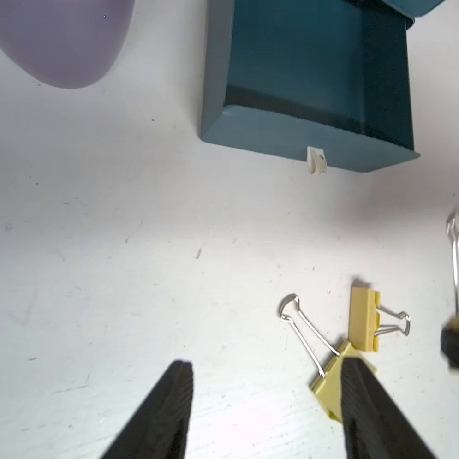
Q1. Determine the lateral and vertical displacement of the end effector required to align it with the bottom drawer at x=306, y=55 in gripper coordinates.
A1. Move the gripper 3.9 centimeters to the right and 6.3 centimeters up.

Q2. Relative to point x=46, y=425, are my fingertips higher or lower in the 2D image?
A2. In the 2D image, the fingertips appear higher than point x=46, y=425.

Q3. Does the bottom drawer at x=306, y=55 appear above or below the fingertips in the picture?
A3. The bottom drawer at x=306, y=55 appears above the fingertips in the picture.

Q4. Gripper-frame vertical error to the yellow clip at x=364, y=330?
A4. For the arm to point straight at the yellow clip at x=364, y=330, its up/down shift in the gripper's own frame is 13.6 centimeters down.

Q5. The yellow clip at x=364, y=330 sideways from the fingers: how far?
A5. 8.4 centimeters to the right, approximately.

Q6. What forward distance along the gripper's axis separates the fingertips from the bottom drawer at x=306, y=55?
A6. 28.8 centimeters more.

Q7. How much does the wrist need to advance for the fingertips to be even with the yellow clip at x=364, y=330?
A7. 13.1 centimeters or so.

